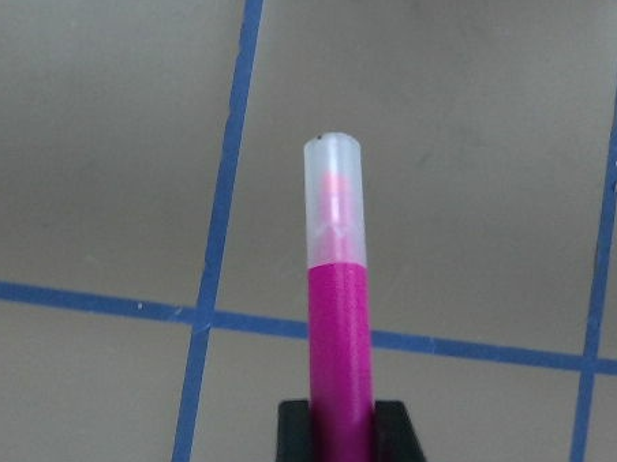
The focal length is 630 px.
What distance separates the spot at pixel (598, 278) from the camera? About 40.2 cm.
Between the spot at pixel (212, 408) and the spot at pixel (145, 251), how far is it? About 9.6 cm.
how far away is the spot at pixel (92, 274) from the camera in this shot About 34.7 cm.
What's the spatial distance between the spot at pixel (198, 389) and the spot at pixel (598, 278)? About 25.4 cm.
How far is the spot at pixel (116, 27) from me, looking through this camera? About 34.9 cm.
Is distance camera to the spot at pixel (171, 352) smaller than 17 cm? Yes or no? No.
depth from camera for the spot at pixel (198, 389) About 35.7 cm.
